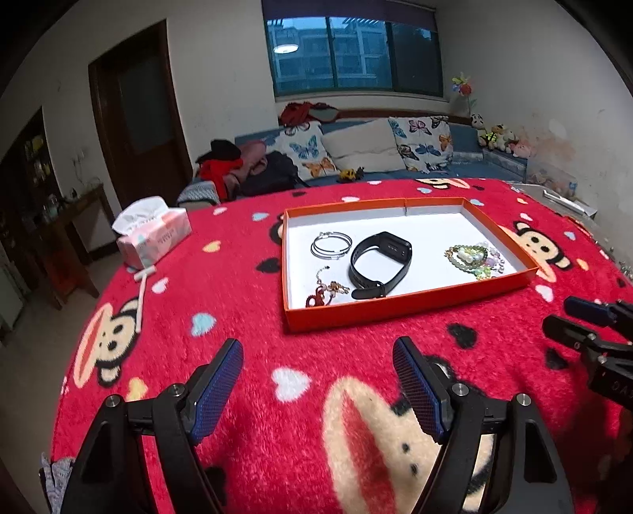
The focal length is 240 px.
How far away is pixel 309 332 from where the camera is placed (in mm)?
213

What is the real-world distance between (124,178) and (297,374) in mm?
2549

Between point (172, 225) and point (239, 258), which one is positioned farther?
point (172, 225)

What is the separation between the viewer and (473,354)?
0.564ft

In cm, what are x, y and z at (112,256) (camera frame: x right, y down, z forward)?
(-222.6, -20.9, 193.9)

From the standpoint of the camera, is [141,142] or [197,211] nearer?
[197,211]

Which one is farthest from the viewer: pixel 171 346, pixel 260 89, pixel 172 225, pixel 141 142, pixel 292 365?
pixel 141 142

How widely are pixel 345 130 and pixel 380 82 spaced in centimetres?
133.9

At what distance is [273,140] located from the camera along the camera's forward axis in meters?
1.53

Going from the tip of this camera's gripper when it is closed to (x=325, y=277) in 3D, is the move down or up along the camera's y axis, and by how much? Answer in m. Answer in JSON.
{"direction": "up", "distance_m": 0.032}

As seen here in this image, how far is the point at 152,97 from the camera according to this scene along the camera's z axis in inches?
53.59

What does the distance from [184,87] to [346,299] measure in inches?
84.01

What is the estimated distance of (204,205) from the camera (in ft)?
3.73

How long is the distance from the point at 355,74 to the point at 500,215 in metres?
2.67

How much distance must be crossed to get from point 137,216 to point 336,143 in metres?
1.60

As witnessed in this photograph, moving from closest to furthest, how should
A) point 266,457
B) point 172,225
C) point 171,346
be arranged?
point 266,457, point 171,346, point 172,225

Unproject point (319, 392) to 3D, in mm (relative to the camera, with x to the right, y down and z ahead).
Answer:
(1, 88, 168)

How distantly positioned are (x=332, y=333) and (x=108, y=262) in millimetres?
2734

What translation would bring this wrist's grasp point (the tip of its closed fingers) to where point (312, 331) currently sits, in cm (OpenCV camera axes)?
(-0.4, 1.6, 8.3)

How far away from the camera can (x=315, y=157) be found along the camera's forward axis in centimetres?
159.0

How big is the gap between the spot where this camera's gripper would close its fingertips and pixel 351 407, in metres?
0.07

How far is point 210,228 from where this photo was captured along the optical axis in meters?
0.41

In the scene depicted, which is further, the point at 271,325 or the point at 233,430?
the point at 271,325

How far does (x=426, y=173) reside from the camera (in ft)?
5.11

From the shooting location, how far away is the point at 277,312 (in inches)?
9.29

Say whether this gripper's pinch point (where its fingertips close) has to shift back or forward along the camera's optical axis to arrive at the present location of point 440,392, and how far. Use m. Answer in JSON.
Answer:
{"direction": "back", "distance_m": 0.062}

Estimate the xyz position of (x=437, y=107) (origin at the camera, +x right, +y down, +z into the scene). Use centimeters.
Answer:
(141.7, -198.1, 210.2)
